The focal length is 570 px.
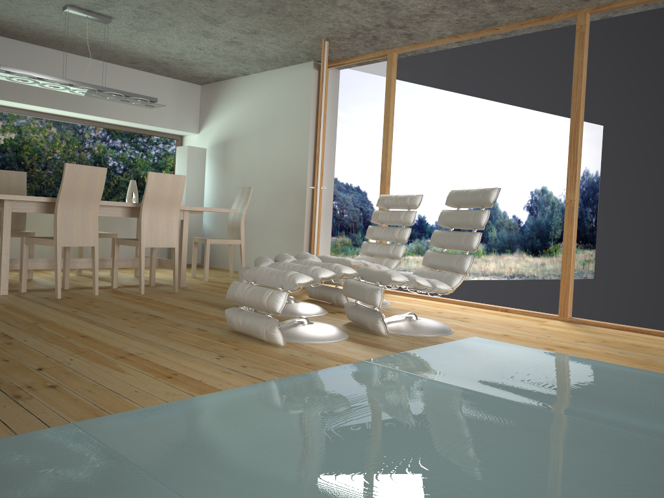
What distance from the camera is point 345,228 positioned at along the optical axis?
71.3ft

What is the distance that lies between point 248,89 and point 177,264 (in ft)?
9.79

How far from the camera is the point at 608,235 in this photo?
434 centimetres

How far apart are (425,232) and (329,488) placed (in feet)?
13.6

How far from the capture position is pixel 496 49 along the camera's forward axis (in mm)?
5008

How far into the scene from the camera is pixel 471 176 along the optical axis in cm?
515

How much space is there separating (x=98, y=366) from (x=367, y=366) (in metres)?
1.23

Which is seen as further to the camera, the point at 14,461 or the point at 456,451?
the point at 456,451

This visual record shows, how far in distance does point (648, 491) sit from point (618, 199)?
3.16 meters

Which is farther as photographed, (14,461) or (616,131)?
(616,131)

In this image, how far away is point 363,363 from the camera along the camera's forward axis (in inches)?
111

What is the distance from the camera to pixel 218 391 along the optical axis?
2.24 metres

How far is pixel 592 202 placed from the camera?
442cm

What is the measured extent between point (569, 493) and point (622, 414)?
2.86ft

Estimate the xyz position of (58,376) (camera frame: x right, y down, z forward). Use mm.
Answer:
(-1109, 587, 2332)

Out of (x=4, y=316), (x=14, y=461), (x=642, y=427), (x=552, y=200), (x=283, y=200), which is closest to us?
(x=14, y=461)

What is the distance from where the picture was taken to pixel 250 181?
706 centimetres

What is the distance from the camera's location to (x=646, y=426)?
6.88ft

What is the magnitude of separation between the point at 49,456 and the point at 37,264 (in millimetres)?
3797

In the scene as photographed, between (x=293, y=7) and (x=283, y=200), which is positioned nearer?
(x=293, y=7)

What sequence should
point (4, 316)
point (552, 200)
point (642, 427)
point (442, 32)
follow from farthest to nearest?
point (442, 32), point (552, 200), point (4, 316), point (642, 427)

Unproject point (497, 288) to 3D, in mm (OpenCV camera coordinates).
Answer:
(1421, 486, 4949)

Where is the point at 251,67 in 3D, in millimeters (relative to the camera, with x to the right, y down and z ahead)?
(-953, -1936, 6786)
